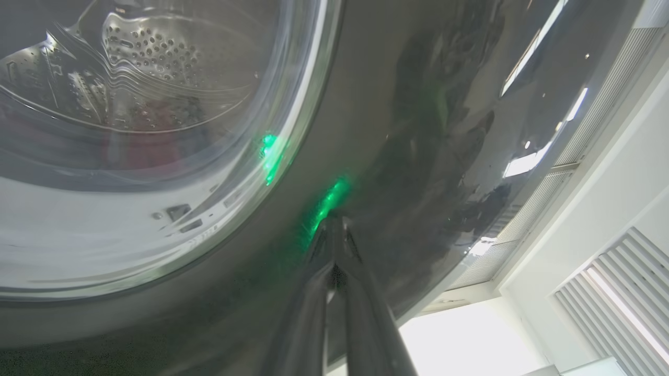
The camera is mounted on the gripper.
1. Estimate the camera's range to the surface at x=512, y=333. (Unit: metres)
2.40 m
2. Find the depth of the surface at x=567, y=202. (Unit: metres)
2.06 m
3. What's the distance from my viewpoint to the surface at x=550, y=302 (metres)?
2.27 m
4. Length of the straight line joining the surface at x=550, y=302 and the surface at x=512, y=333 (metres)?
0.46 m
5. distance from the surface at x=483, y=344 to the surface at x=540, y=312 (metres)?
0.64 m
6. Is the surface at x=540, y=312 less than 5 m out from the lens?
yes
7. How distant is the surface at x=526, y=300 from the surface at x=567, y=202 (metres)?
1.09 m
8. How much distance separates the camera from the surface at x=526, y=300 (metres)?
2.51 m
